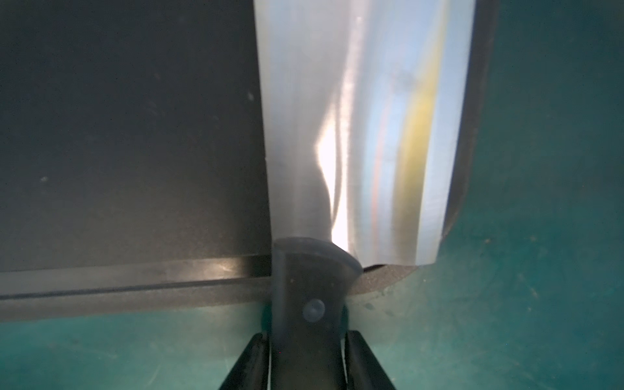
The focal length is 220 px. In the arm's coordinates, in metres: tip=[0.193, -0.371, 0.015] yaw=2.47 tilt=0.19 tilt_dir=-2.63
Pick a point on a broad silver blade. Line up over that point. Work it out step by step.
Broad silver blade: at (365, 64)
Going straight down, the gripper lands at: (308, 332)
Offset right in the picture ~ 0.017 m
Offset up in the picture ~ 0.096 m
Picture right, in the arm's axes = (cos(yaw), sin(yaw)) = (cos(2.47), sin(2.47)) = (-0.783, 0.622)
Picture up, in the arm's axes = (-sin(yaw), cos(yaw)) = (-0.622, -0.783)
Move = offset right * picture right + offset up * picture up = 0.017 * (-0.783, 0.622) + 0.096 * (-0.622, -0.783) = (-0.073, -0.065) m
Goal = tip + move = (0.193, -0.371) + (-0.073, -0.065) = (0.120, -0.436) m
Length of the move = sqrt((-0.073)**2 + (-0.065)**2) = 0.098 m
Lined up before moving (within 0.02 m)? 0.098 >= 0.02, so no
